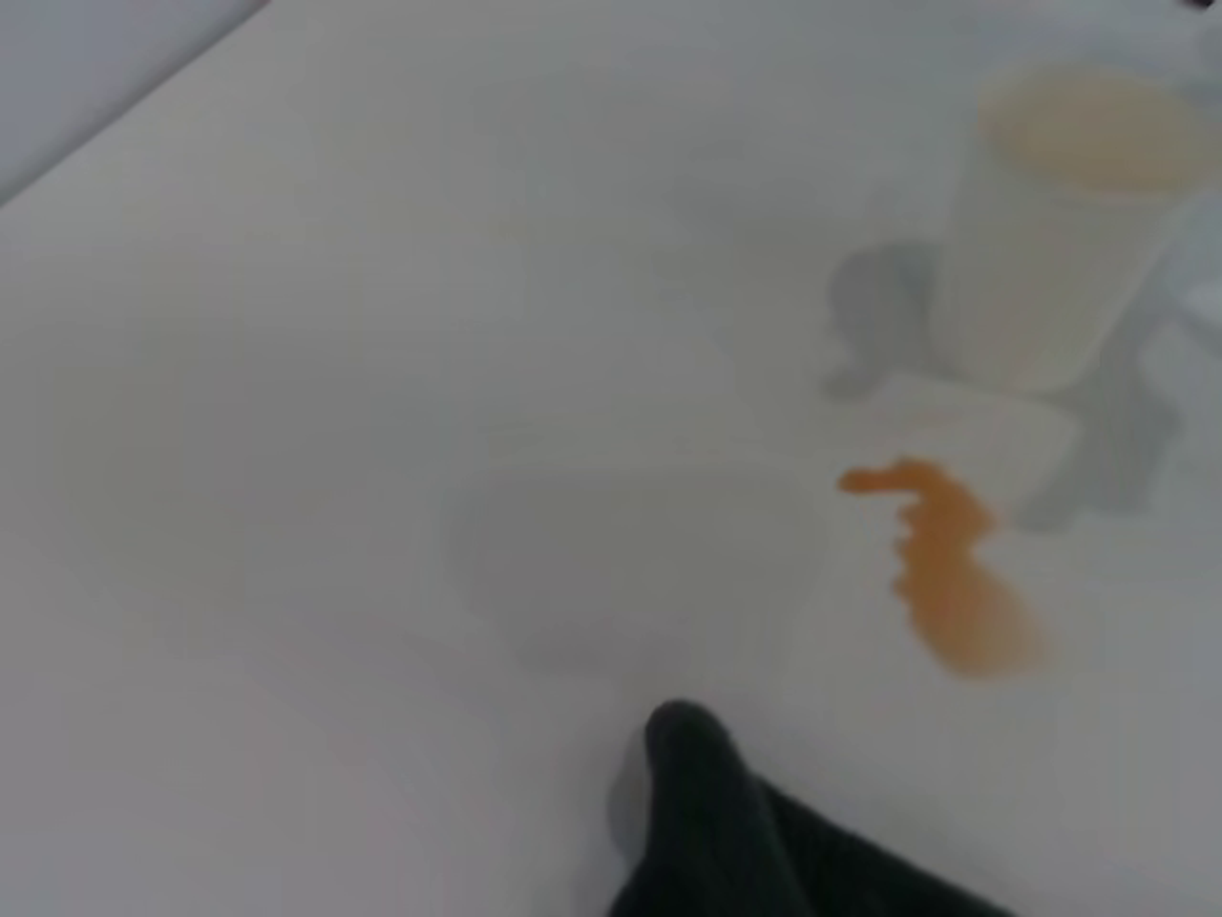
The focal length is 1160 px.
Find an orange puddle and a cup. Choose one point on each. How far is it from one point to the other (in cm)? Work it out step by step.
Orange puddle: at (949, 566), depth ≈ 32.1 cm
Cup: at (1054, 218), depth ≈ 31.5 cm
Offset in the image plane ≈ 9.8 cm
Depth offset = 32.1 - 31.5 = 0.6 cm
Total distance = √(offset in the image plane² + depth offset²) = √(9.8² + 0.6²) = 9.8 cm
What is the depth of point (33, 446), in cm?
32.5
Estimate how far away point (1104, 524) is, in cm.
33.6
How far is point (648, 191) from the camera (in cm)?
43.1
